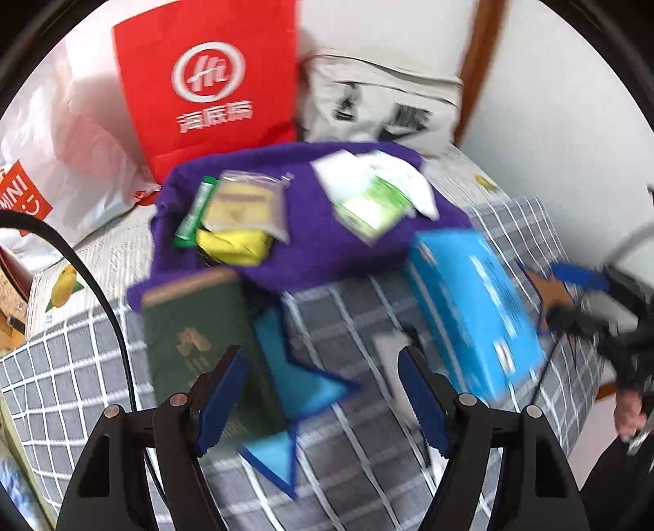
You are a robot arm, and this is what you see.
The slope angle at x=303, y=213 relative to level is 1 deg.
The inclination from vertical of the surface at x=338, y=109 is 34 deg.
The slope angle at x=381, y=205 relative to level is 13 deg.
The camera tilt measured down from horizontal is 54 deg.
